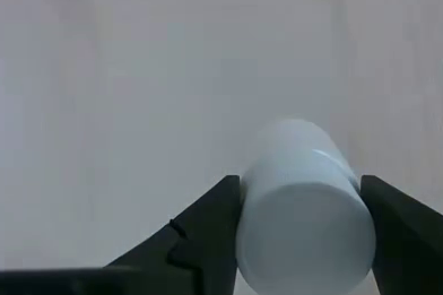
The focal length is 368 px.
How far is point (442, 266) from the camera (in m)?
0.065
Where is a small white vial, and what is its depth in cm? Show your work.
Position in the image: (304, 216)
Opposite edges: (241, 209), (372, 220)
Apparent span = √((372 - 241)² + (220 - 209)²) = 131 px
True span ≈ 3.3 cm
Distance = focal length × true span / apparent span = 368 × 3.3 / 131 = 9.3 cm
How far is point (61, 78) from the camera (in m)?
0.310
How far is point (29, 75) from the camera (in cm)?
31.0
